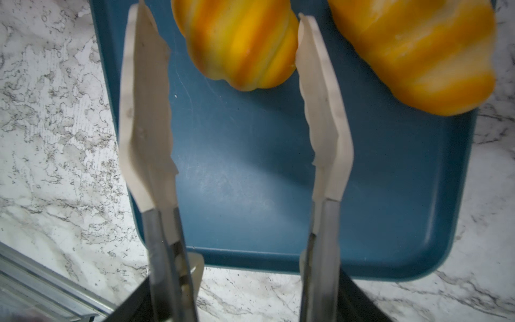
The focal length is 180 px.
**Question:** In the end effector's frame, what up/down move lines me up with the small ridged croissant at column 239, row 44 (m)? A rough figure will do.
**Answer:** up: 0.09

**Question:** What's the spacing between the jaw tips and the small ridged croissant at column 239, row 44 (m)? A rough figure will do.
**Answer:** 0.11

